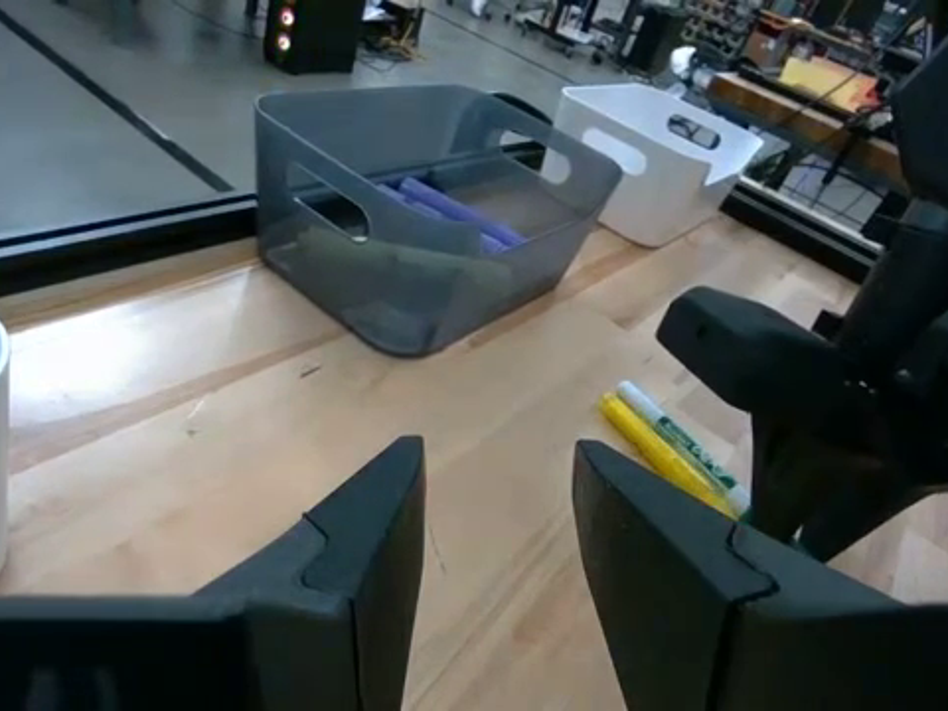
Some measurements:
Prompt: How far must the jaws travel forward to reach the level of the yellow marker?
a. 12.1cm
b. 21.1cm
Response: b

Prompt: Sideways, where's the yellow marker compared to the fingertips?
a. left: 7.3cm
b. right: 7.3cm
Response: b

